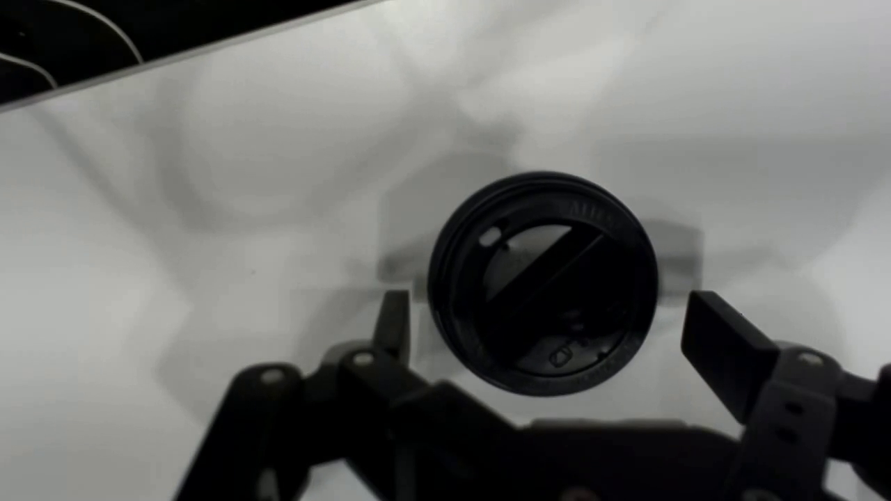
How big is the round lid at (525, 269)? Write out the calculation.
True size ~ 7.4 cm
Edges: (456, 211), (631, 358)
Apparent size = sqrt((631 - 456)**2 + (358 - 211)**2) = 229 px
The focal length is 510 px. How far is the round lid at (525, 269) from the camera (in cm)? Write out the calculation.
Depth = focal length * true size / apparent size = 510 * 7.4 / 229 = 16.5 cm
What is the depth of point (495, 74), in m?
0.167
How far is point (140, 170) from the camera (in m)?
0.164
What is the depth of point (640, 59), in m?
0.169
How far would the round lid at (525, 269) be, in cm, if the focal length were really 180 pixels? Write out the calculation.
Depth = focal length * true size / apparent size = 180 * 7.4 / 229 = 5.8 cm
